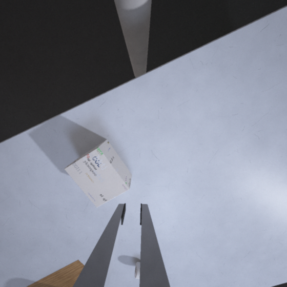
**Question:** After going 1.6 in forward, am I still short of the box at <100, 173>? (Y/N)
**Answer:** Y.

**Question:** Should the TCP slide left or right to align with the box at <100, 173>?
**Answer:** Hmm, left.

